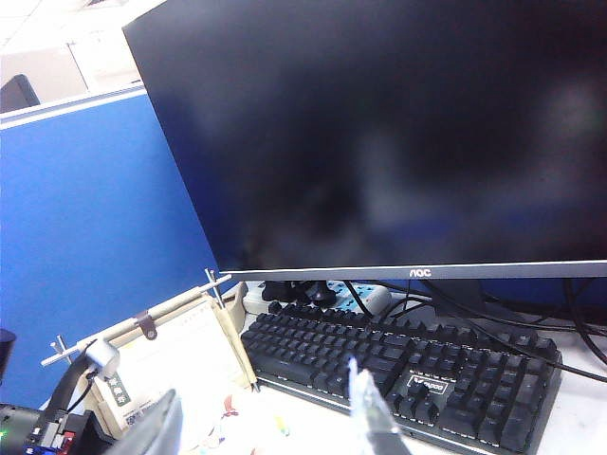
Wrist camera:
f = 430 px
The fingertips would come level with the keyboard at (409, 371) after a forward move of 26.4 cm.
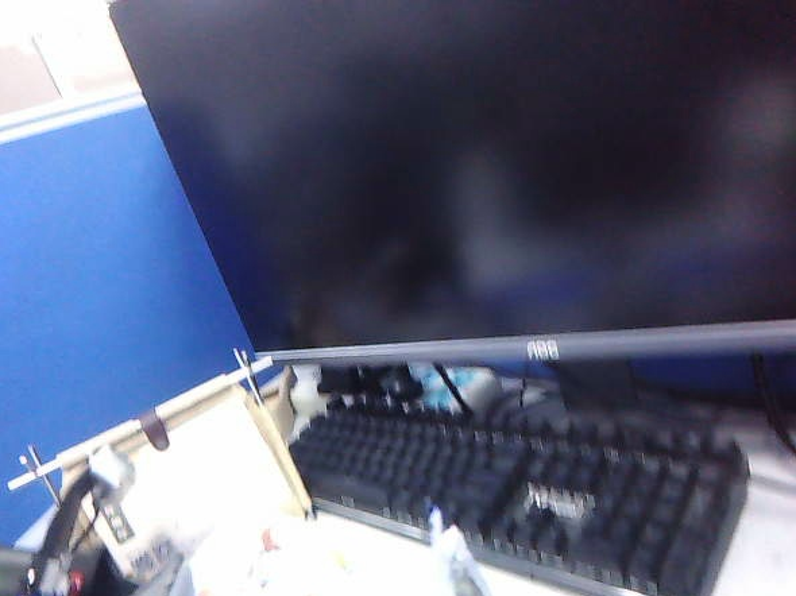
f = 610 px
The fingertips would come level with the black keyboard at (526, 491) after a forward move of 27.4 cm.
